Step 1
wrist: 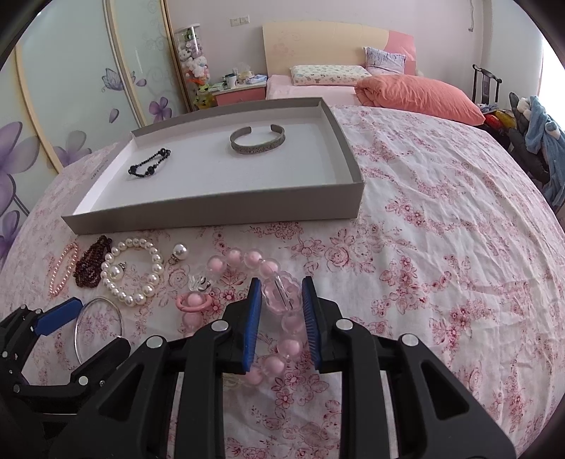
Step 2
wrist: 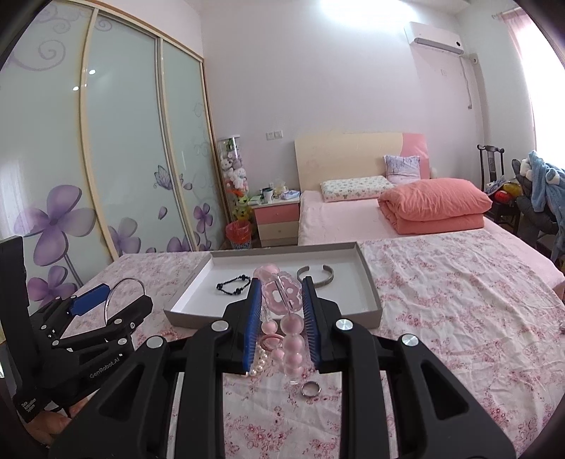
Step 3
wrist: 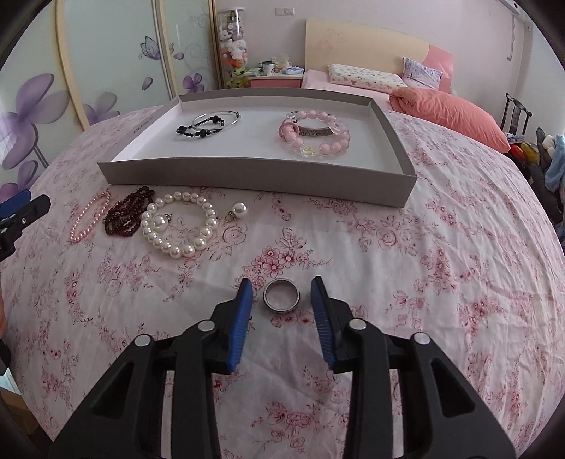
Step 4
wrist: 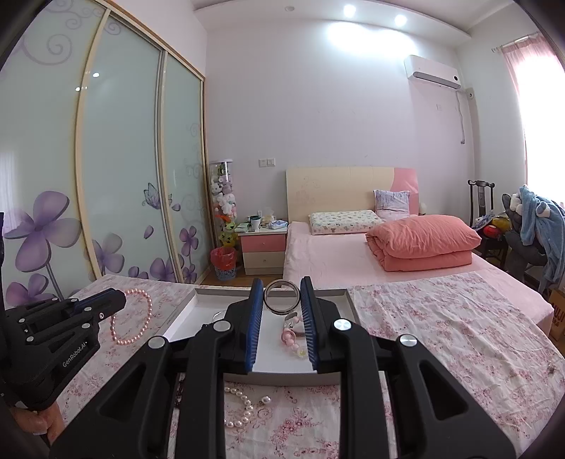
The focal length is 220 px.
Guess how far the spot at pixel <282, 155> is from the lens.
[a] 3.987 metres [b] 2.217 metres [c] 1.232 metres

[b] 2.217 metres

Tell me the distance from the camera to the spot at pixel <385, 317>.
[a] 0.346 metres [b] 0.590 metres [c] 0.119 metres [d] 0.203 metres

[a] 0.346 metres

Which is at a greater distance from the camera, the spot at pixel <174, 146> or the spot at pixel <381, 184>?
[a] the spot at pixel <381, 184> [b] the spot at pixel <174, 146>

[a] the spot at pixel <381, 184>

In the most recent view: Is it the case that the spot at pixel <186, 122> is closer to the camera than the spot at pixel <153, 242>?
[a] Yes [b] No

[b] No

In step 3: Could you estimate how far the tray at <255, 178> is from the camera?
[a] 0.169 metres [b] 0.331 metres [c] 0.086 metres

[a] 0.169 metres

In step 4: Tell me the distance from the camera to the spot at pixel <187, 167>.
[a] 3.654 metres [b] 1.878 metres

[b] 1.878 metres

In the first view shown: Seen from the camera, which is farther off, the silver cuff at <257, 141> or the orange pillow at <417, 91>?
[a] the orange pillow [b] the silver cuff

[a] the orange pillow

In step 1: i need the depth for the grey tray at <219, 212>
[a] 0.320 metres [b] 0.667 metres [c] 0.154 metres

[c] 0.154 metres

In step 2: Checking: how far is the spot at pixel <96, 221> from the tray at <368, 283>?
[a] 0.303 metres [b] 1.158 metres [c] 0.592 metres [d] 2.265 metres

[b] 1.158 metres

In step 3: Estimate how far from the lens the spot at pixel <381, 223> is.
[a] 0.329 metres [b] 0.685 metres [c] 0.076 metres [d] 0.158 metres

[d] 0.158 metres

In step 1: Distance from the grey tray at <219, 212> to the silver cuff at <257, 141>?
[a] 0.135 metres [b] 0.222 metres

[a] 0.135 metres

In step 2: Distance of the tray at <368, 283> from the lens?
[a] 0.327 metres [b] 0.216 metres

[a] 0.327 metres

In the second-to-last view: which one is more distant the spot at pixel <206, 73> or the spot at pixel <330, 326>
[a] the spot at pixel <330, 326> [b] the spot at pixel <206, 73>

[b] the spot at pixel <206, 73>

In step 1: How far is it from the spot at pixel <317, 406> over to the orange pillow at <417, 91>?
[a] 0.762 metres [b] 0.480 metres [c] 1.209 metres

[c] 1.209 metres

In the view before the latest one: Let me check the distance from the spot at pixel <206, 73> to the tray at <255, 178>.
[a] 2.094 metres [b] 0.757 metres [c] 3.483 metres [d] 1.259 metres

[a] 2.094 metres

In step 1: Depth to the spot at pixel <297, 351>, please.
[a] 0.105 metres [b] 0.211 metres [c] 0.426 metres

[a] 0.105 metres

